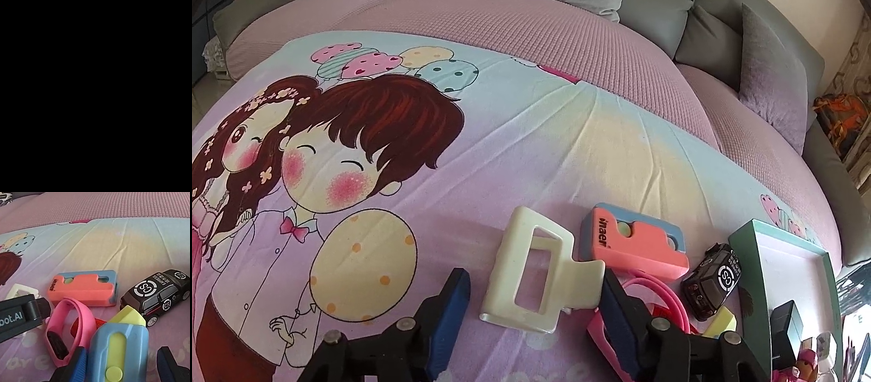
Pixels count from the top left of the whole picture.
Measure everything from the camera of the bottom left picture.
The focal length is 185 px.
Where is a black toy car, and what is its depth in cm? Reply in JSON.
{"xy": [157, 292], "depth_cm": 14.6}
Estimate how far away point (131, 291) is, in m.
0.15
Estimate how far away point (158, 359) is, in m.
0.11
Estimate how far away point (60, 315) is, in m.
0.17
